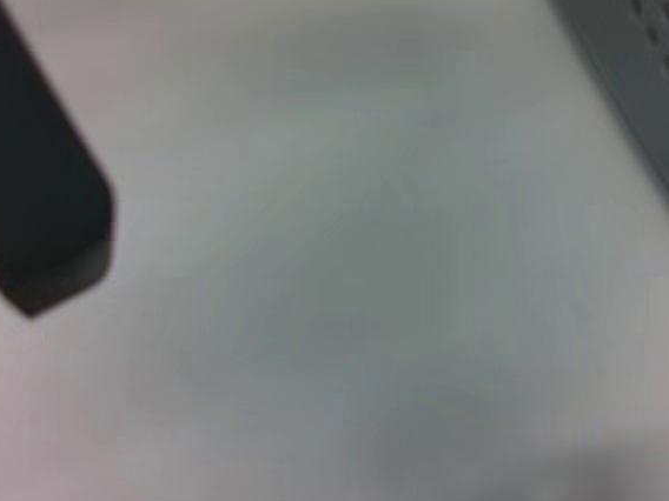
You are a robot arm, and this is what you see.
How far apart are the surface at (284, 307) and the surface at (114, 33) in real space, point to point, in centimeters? around 11.2 centimeters
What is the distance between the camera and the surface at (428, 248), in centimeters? around 21.8 centimeters
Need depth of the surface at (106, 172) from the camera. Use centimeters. around 22.4 centimeters
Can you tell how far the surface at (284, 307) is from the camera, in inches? around 8.3 inches
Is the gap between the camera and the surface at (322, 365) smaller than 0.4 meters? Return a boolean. true
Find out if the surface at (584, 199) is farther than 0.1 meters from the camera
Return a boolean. true
